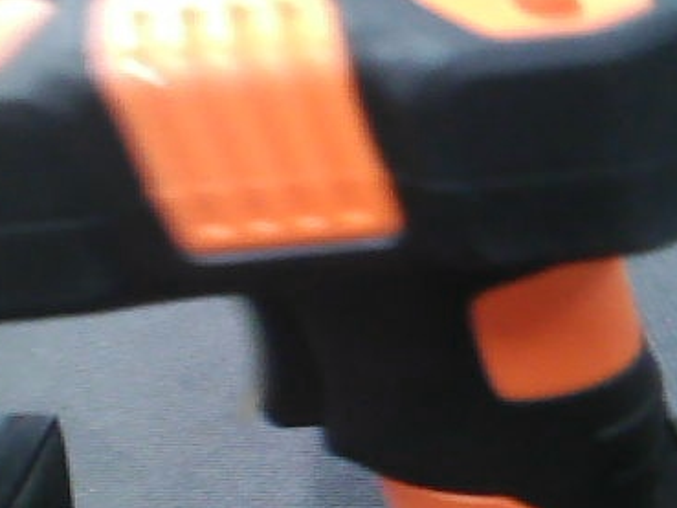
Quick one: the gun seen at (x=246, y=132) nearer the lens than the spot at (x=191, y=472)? yes
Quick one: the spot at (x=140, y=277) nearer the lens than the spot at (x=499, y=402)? yes
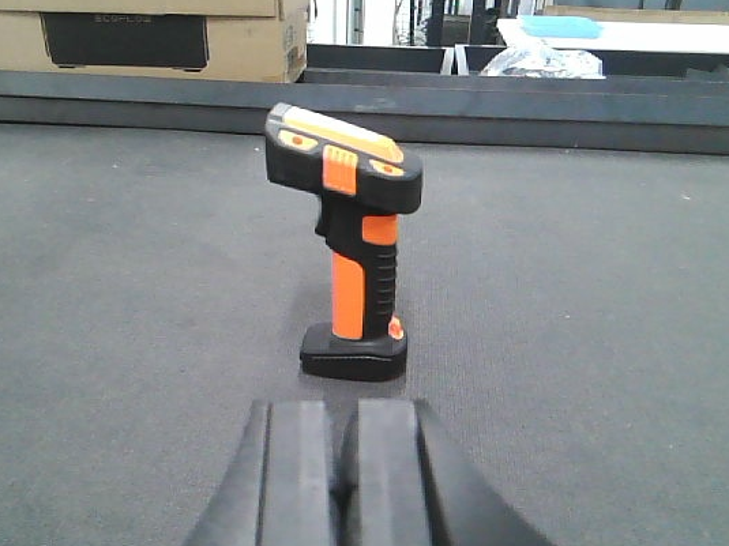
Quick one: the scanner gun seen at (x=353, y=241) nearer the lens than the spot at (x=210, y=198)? yes
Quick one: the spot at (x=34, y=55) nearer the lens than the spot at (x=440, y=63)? yes
